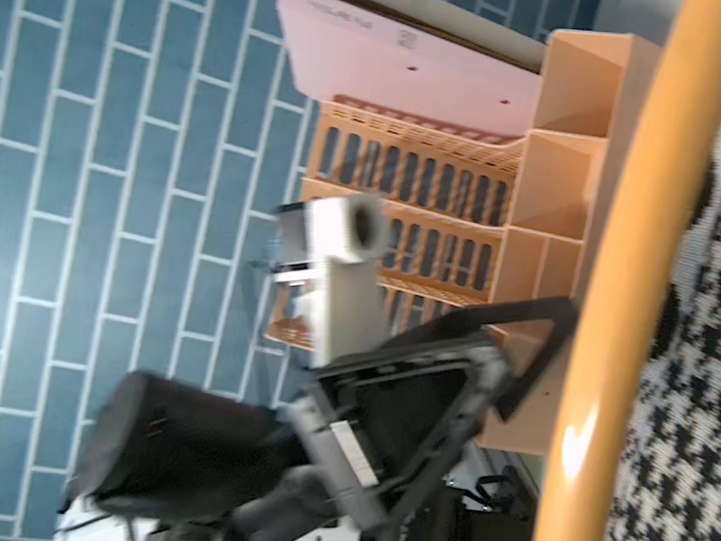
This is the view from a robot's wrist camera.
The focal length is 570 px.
farther from camera: the surface at (x=428, y=168) or the surface at (x=215, y=438)?
The surface at (x=428, y=168)
Compute the depth of the surface at (x=325, y=445) in camera coordinates.
240 mm
Tell me how far into the scene the surface at (x=673, y=473) sits, measured from the camera.
271 mm
Distance between the surface at (x=428, y=168) and the surface at (x=325, y=445) please
521 mm
Does the camera see the surface at (x=598, y=378) at a greater distance than the surface at (x=65, y=340)?
No
Quick one: depth of the surface at (x=295, y=67)?
621 mm
I want to know how far the surface at (x=295, y=67) is from the surface at (x=215, y=438).
417 mm
